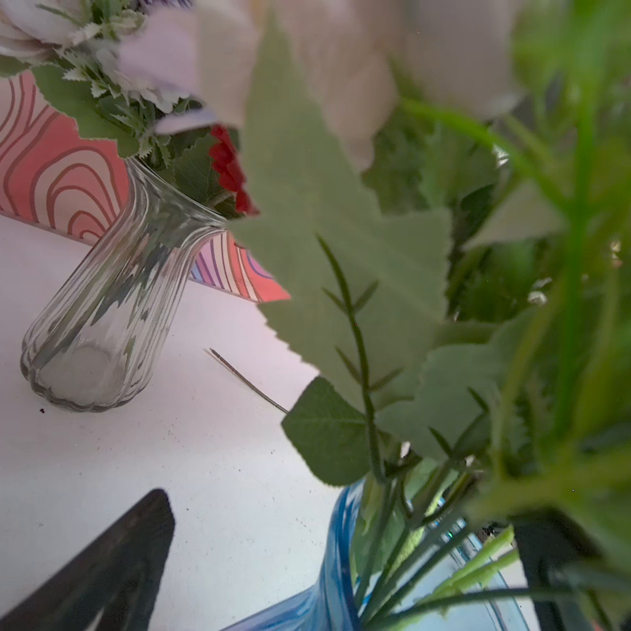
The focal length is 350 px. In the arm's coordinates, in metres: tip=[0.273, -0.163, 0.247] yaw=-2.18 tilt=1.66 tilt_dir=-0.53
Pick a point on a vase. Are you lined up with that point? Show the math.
Vase: pixel (92, 345)
Where the gripper would land if it went straight down: below the picture
Error right in the picture ≈ -0.131 m
Error up in the picture ≈ 0.191 m
Picture right, in the arm's axes = (cos(yaw), sin(yaw)) = (cos(-2.18), sin(-2.18)) = (-0.572, -0.820)
Picture up, in the arm's axes = (-sin(yaw), cos(yaw)) = (0.820, -0.572)
Move = error right × picture right + error up × picture up = -0.131 × (-0.572, -0.820) + 0.191 × (0.820, -0.572) = (0.232, -0.002) m
Goal = tip + move = (0.273, -0.163) + (0.232, -0.002) = (0.505, -0.165) m
Length of the move = √(0.232² + (-0.002)²) = 0.232 m
Lined up (within 0.02 m)? 0.232 ≥ 0.02, so no
